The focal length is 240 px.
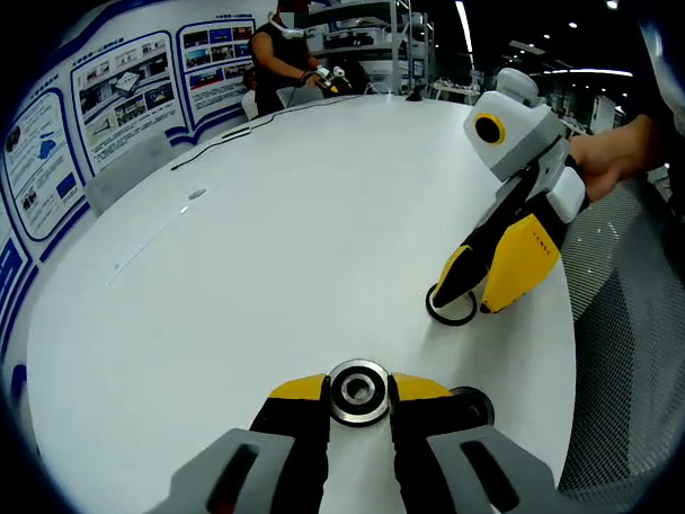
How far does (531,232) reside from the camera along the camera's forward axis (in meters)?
0.079

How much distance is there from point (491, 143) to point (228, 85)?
2587 mm

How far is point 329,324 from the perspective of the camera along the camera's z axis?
17.9 cm

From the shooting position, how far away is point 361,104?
1.031 m

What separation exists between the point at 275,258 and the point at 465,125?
222 mm

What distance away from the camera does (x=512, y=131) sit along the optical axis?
12.3 centimetres

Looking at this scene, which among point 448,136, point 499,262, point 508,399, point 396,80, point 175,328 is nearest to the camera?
point 499,262

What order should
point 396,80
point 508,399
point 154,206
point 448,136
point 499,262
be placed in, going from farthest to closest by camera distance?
point 396,80 → point 448,136 → point 154,206 → point 508,399 → point 499,262

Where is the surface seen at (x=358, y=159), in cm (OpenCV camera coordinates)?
(2.9, -18.3, 42.0)

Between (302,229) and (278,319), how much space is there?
119 mm

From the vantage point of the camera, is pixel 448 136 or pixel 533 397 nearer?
pixel 533 397

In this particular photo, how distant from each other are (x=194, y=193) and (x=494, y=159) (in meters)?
0.502

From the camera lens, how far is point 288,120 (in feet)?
2.795

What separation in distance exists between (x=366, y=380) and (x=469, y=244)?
114 mm

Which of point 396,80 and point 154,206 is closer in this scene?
point 154,206

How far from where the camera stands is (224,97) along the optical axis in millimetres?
1761

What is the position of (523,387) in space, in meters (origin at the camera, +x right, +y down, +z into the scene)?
(0.131, 0.094, 0.116)

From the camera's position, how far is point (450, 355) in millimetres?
148

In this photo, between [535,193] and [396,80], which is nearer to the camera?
[535,193]

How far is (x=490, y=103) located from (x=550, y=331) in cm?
19.6

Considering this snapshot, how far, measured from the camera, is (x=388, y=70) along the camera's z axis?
189.5cm

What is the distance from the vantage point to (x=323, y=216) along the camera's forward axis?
0.285 meters

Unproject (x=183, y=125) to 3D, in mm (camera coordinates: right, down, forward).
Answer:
(-1430, -1172, 1528)
